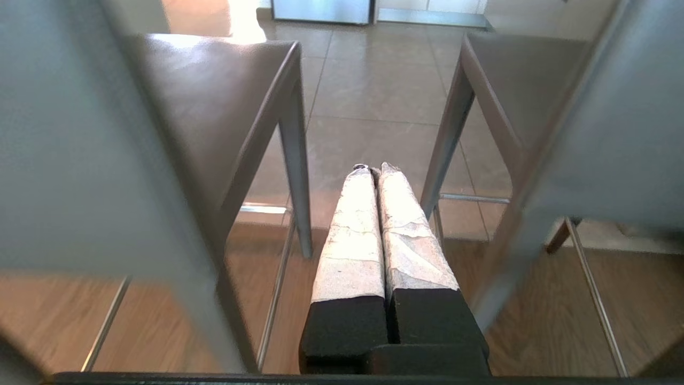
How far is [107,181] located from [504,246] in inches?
14.57

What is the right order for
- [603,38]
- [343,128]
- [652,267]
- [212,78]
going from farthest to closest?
[343,128] > [652,267] > [212,78] > [603,38]

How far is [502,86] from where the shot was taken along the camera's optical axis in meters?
0.456

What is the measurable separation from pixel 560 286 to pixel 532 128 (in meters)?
0.676

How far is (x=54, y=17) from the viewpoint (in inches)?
4.86

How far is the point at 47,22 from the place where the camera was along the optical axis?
0.124 metres

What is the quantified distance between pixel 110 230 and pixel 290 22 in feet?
7.384

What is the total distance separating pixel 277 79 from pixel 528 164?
30.4 cm

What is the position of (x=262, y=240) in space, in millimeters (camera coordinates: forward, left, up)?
(959, 220, -118)

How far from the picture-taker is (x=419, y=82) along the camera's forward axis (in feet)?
5.378

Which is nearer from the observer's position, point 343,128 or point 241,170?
point 241,170

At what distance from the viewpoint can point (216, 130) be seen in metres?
0.350

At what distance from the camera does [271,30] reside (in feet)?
6.775

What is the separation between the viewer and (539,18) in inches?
57.20

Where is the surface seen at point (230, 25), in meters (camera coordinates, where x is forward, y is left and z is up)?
(2.100, 0.678, 1.038)

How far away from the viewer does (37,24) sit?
12.4 centimetres

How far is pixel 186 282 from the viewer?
25.6 cm

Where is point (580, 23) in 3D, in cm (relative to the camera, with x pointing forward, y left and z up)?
(116.8, -80.6, 59.0)

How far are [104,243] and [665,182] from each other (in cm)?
42.8

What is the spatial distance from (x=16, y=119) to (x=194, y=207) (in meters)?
0.092

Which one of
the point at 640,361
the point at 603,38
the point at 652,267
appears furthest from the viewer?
the point at 652,267

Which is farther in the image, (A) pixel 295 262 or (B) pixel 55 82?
(A) pixel 295 262

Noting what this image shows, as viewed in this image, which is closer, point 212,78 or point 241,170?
point 241,170
